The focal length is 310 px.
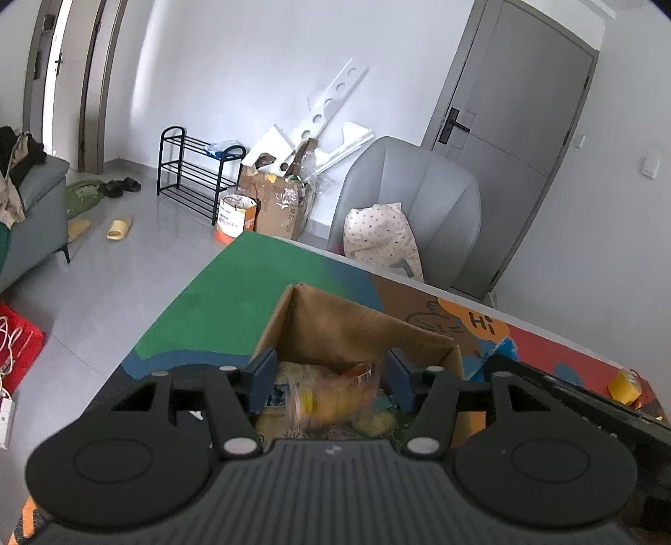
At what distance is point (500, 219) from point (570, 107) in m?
0.938

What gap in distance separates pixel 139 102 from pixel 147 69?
284mm

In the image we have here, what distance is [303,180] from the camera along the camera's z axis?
1.694 meters

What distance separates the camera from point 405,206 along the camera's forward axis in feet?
3.337

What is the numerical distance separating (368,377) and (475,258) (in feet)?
6.420

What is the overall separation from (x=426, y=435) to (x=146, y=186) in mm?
2573

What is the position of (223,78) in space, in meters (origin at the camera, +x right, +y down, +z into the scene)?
(-0.717, -1.343, 1.660)

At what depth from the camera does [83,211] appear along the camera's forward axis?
1.542 metres

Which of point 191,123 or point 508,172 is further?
point 191,123

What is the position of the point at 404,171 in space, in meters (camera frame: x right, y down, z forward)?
(0.240, -0.366, 0.978)

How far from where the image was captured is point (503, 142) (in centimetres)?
154.4

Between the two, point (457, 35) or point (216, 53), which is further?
point (216, 53)

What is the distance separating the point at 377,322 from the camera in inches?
10.21

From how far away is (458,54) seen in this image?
133.3 cm

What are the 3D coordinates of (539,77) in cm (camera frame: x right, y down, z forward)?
(124.3, -122.5, 126.3)

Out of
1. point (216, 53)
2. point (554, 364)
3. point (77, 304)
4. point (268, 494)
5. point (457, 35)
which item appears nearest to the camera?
point (268, 494)

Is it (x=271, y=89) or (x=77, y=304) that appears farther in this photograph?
(x=271, y=89)

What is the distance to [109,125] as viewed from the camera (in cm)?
184.1

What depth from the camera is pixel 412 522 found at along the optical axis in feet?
0.126

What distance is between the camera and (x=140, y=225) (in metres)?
1.641

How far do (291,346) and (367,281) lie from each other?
23.2 cm

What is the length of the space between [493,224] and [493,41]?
1.190 metres

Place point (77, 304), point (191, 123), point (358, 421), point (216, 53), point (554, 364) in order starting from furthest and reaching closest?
point (191, 123) → point (216, 53) → point (77, 304) → point (554, 364) → point (358, 421)
